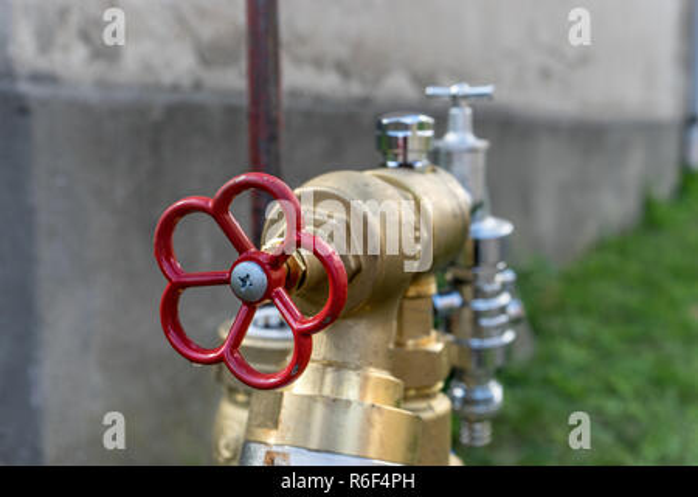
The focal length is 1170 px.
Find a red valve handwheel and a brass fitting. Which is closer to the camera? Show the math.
Red valve handwheel: at (248, 280), depth: about 47.1 cm
Brass fitting: at (366, 328), depth: about 55.1 cm
Compare the depths: 47.1 < 55.1
Closer to the camera: red valve handwheel
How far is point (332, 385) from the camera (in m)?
0.533
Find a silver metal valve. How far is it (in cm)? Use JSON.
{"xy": [464, 142], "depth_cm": 68.5}
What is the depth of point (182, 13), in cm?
77.4
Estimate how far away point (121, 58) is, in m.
0.734
